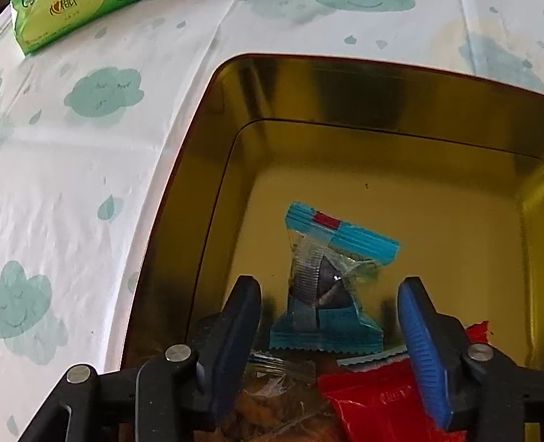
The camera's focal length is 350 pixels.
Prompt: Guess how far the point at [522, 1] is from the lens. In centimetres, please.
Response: 19.2 centimetres

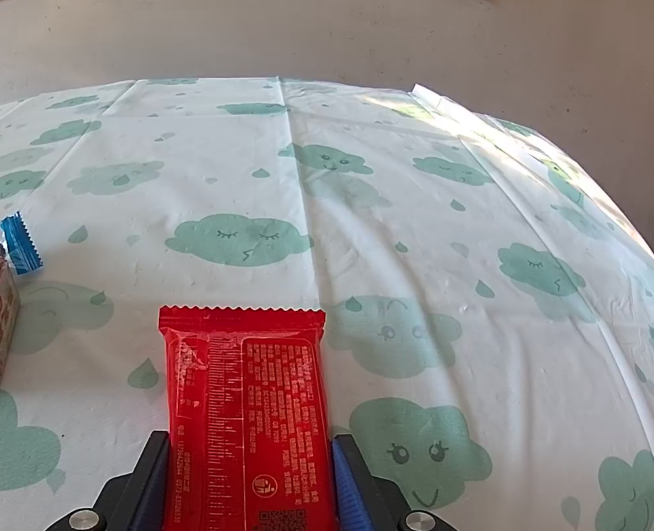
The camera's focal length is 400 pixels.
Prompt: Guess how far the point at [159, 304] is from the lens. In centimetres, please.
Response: 15.7 centimetres

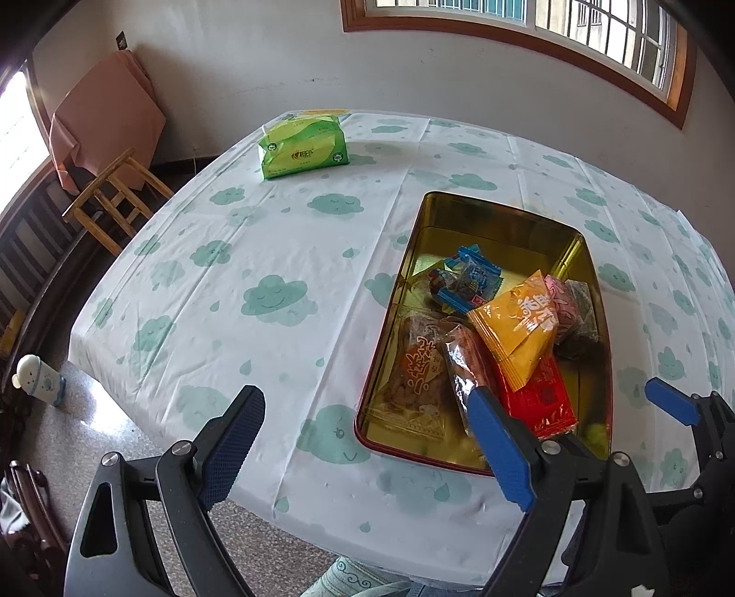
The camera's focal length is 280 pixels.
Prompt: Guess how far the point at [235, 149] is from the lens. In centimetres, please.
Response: 48.0 centimetres

